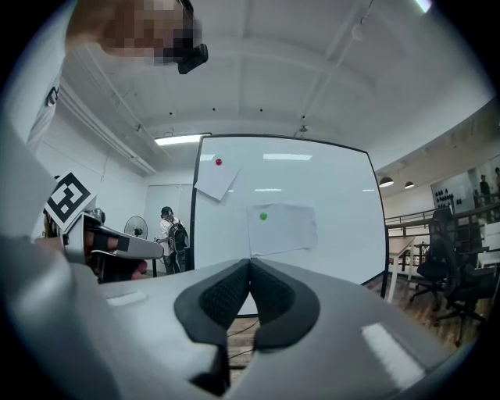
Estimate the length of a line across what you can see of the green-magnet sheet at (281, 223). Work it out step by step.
True size ≈ 20.7 cm
Edge pixels: (279, 203), (284, 252)
Size in the image = √((284 − 279)² + (252 − 203)²) = 49 px
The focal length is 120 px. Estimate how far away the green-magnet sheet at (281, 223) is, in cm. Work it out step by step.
Depth = focal length × true size / size in the image = 120 × 20.7 / 49 = 50.7 cm
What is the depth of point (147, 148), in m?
2.63
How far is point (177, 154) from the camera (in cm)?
282.6
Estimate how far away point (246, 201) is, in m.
0.49
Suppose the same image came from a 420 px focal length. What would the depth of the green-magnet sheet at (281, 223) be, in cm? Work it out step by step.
Depth = focal length × true size / size in the image = 420 × 20.7 / 49 = 177.4 cm
